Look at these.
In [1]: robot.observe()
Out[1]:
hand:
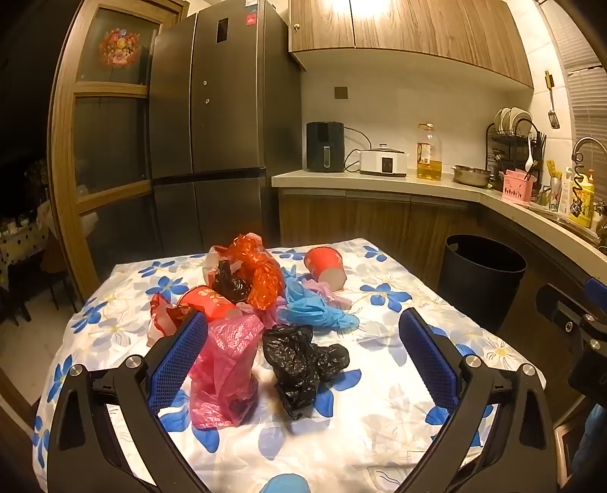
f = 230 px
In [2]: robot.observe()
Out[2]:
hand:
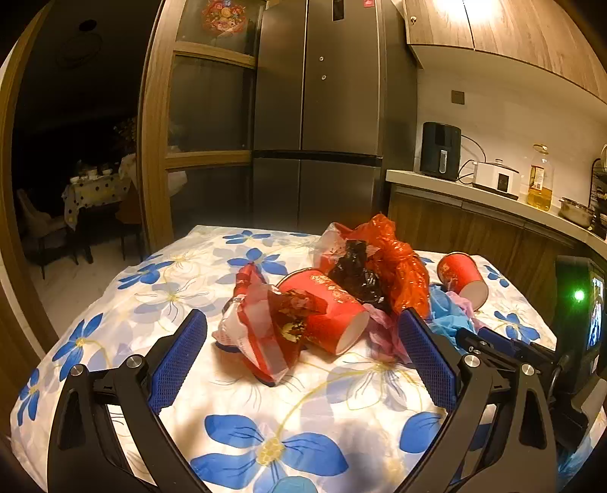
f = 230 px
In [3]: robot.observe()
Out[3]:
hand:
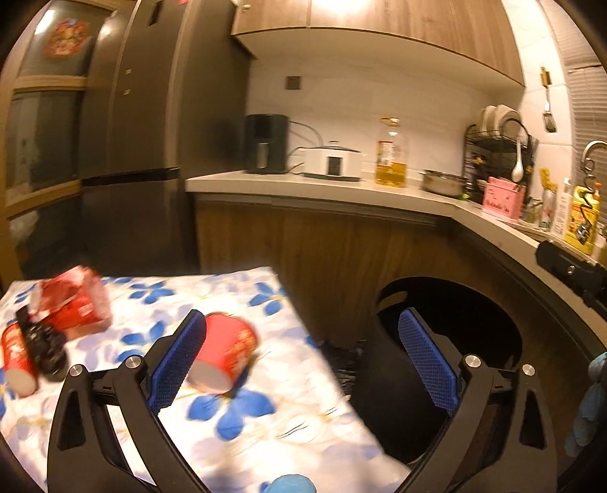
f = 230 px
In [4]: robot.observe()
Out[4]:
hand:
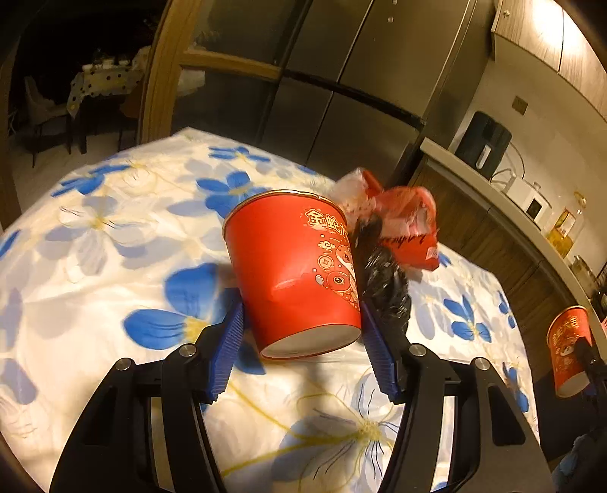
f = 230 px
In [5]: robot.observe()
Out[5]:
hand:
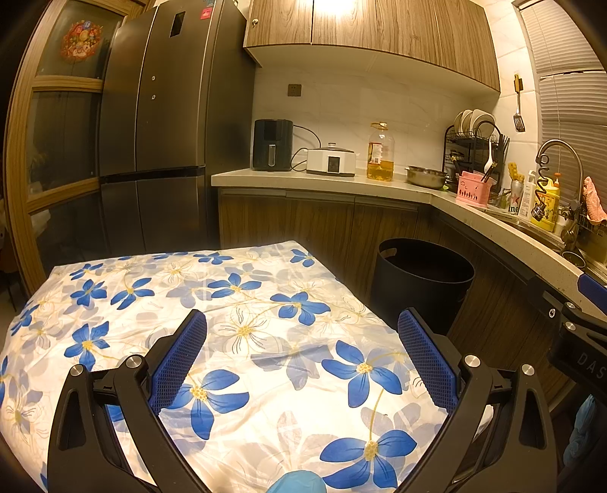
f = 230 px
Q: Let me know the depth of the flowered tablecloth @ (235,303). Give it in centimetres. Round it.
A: 37
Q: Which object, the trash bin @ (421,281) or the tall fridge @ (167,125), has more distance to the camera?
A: tall fridge
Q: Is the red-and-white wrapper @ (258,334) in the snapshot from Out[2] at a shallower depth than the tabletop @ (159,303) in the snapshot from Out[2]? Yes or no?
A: yes
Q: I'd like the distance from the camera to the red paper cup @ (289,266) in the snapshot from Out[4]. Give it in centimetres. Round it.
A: 11
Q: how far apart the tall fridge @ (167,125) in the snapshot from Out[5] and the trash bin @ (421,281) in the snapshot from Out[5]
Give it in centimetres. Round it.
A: 105
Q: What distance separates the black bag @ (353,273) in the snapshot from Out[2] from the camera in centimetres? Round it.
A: 25
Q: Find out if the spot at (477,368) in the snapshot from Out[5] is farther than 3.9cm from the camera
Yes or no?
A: yes
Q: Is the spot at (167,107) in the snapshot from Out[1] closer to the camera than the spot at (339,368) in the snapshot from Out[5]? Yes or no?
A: no
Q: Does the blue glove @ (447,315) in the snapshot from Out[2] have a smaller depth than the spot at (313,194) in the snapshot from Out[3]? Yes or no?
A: yes
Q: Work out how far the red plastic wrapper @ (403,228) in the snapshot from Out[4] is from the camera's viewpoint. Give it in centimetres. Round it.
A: 21
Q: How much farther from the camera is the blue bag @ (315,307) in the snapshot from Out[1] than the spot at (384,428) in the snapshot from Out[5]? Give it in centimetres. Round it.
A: 14
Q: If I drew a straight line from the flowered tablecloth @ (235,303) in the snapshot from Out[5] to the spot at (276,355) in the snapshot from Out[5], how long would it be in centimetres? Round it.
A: 13
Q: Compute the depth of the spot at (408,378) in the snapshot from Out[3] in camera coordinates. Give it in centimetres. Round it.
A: 18
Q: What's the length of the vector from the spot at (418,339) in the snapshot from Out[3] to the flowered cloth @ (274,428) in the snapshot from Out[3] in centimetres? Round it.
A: 18
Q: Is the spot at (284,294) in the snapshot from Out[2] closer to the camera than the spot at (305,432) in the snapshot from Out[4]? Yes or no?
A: no
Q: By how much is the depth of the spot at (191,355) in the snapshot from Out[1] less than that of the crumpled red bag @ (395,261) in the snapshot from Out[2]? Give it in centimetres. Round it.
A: 15
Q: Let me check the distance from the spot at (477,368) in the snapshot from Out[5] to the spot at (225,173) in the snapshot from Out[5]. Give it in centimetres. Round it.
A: 120
